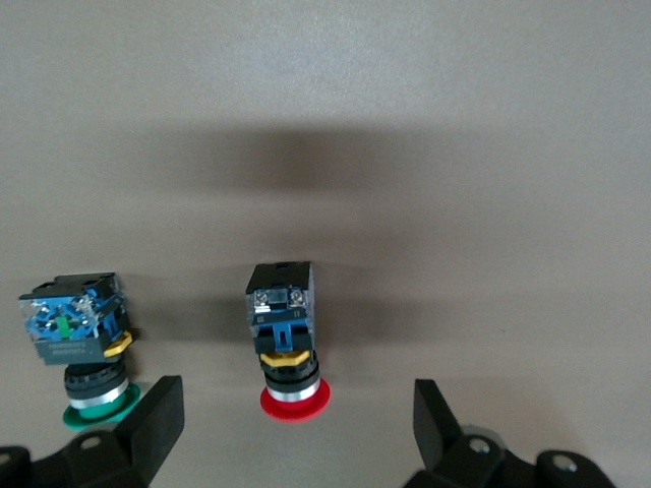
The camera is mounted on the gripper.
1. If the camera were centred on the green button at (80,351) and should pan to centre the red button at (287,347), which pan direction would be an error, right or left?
Left
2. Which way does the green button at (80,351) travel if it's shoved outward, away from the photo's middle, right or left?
Left
